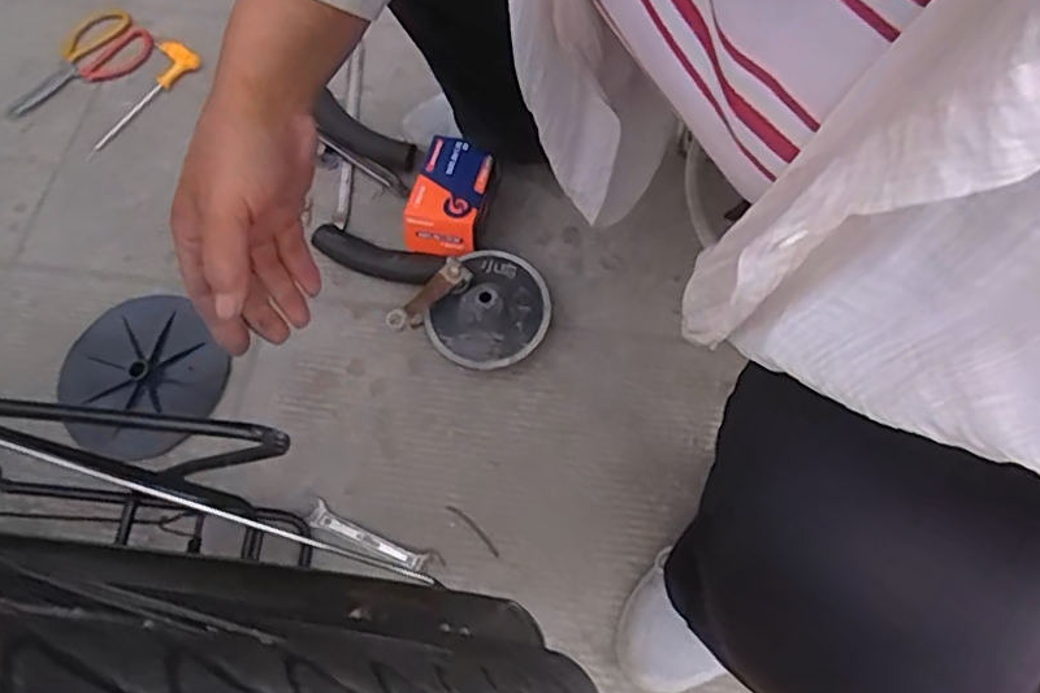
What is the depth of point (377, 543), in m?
0.675
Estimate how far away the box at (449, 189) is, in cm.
80.9
